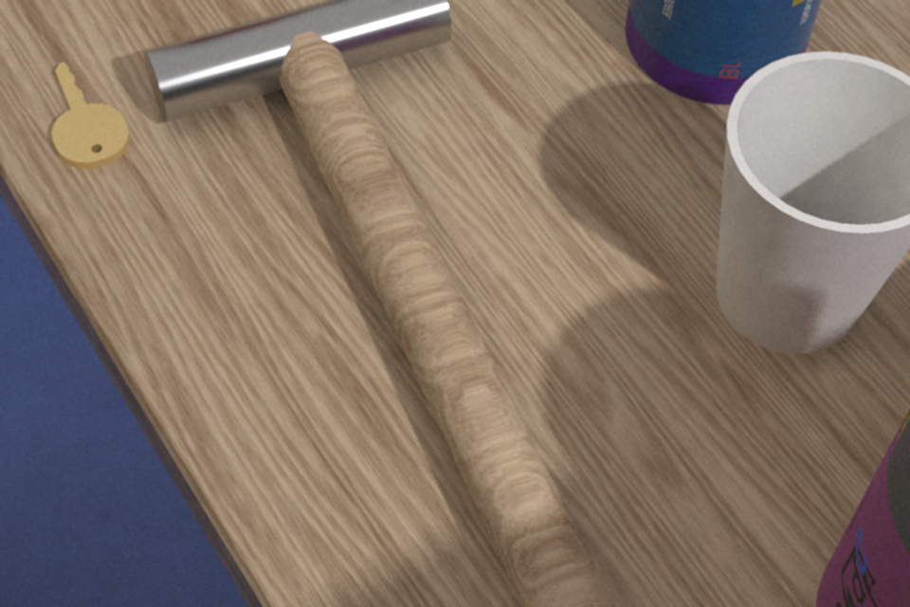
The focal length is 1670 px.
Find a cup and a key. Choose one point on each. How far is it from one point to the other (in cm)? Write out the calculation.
Cup: at (824, 170), depth ≈ 55.9 cm
Key: at (87, 128), depth ≈ 60.0 cm
Difference across the image ≈ 25.7 cm
Depth difference = 60.0 - 55.9 = 4.1 cm
Total distance = √(difference across the image² + depth difference²) = √(25.7² + 4.1²) = 26.0 cm
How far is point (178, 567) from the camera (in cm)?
146.0
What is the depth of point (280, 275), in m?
0.57
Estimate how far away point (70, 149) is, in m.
0.59
